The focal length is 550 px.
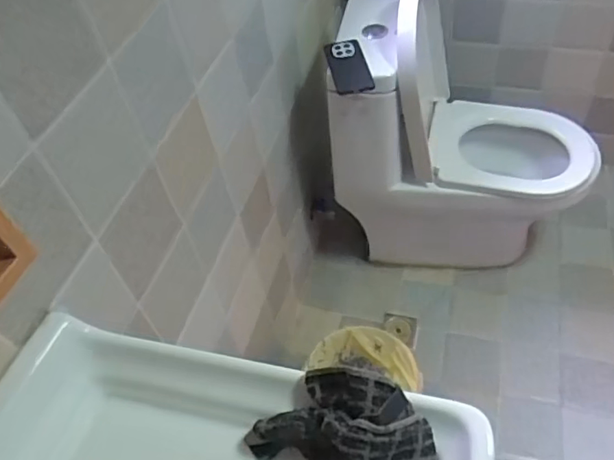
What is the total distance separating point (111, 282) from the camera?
71.5cm

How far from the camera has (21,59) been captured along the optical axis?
520 millimetres

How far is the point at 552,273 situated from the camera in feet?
5.089

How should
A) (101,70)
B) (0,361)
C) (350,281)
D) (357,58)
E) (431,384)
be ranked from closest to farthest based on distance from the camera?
(0,361), (101,70), (357,58), (431,384), (350,281)

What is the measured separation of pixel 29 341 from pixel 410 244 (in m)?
1.125

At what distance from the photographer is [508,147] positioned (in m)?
1.474

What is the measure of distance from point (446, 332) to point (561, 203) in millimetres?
471

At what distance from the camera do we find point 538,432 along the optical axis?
1298 millimetres

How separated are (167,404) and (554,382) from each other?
1101 mm

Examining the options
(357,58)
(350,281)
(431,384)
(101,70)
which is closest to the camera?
(101,70)

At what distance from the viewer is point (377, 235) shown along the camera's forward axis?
1.542 m

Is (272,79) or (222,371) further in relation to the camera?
(272,79)

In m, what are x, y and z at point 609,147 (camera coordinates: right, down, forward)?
(0.945, -0.257, 1.641)

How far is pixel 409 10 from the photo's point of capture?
117.2 cm

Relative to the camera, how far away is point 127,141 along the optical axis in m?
0.702

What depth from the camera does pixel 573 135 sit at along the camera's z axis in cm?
147.4

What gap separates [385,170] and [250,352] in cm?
60.6

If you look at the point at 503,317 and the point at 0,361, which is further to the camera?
the point at 503,317

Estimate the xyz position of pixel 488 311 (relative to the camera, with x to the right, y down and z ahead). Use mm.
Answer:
(514, 230, 1519)

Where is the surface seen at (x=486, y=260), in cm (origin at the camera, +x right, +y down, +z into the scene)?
(53.0, 9.1, 158.7)

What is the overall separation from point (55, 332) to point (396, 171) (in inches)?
34.78

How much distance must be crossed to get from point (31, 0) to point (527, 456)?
130.7 cm

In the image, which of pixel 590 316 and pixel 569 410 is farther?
pixel 590 316
